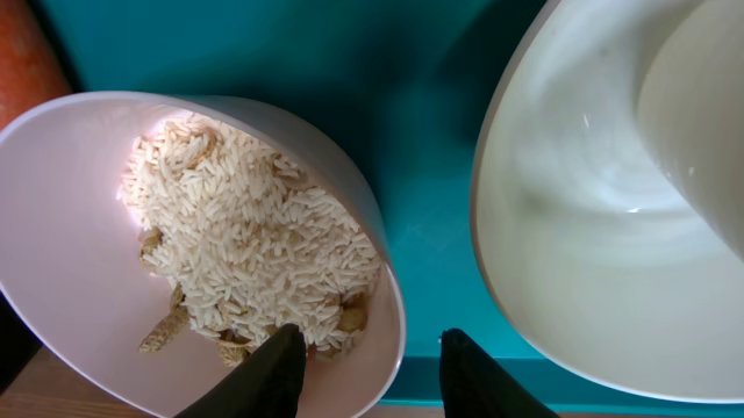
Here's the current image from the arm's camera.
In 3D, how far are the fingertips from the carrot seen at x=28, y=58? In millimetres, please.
126

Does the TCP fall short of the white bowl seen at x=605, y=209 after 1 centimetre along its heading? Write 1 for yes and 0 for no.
1

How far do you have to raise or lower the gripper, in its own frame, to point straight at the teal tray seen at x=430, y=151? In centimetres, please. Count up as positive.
3.6

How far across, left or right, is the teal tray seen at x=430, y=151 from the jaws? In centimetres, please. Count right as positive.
1.9

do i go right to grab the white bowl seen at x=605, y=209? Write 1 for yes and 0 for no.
1

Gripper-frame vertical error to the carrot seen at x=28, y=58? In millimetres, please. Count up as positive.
64

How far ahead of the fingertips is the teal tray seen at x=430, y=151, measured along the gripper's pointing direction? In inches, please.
1.8

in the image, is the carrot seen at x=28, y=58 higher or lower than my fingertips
higher

